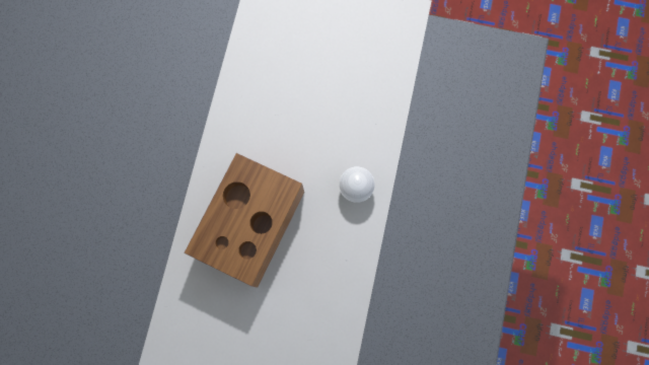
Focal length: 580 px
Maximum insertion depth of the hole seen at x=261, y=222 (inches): 1
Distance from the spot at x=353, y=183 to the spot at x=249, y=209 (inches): 5
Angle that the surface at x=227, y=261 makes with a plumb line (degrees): 90
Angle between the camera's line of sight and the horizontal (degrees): 78
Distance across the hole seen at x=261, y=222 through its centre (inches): 1
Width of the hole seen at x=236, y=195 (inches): 1
